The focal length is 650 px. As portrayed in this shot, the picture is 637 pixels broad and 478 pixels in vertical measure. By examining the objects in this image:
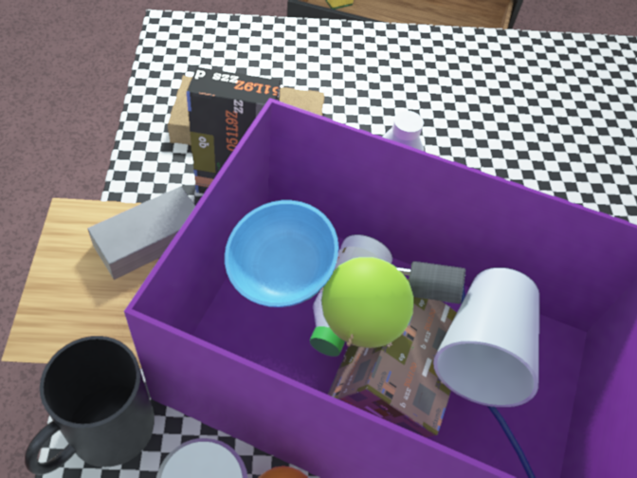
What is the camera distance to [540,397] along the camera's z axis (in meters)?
0.650

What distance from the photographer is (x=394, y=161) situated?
0.618m

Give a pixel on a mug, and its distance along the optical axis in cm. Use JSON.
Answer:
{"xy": [93, 396], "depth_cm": 60.4}

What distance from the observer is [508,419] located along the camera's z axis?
63.3 cm

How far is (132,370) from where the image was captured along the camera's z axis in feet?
1.854

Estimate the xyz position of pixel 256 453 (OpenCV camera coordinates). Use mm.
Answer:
(-57, 197, 592)

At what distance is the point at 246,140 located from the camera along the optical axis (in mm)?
591

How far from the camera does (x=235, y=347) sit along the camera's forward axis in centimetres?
64.9

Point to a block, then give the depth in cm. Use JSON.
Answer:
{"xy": [140, 231], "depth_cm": 68.5}

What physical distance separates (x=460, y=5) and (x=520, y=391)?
131.2 centimetres

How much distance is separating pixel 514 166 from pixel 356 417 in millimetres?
493

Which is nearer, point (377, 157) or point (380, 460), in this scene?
point (380, 460)

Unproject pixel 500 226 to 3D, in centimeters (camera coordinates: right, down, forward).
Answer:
(17.3, -1.2, 62.9)

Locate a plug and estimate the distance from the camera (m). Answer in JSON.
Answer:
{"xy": [436, 282], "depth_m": 0.565}

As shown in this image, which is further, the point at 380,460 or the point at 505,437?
the point at 505,437

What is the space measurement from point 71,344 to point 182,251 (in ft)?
0.394

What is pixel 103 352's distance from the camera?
0.554 m

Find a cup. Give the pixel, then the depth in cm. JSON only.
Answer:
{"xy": [498, 324], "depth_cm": 52.3}

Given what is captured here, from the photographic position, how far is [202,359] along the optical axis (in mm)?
485

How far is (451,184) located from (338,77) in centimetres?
35.6

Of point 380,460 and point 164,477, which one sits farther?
point 380,460
